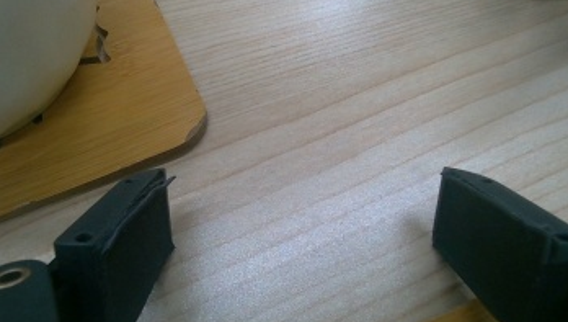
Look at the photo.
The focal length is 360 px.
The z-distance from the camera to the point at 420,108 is 13 centimeters.
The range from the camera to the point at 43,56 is 9 centimeters.
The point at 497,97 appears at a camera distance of 13 centimeters.
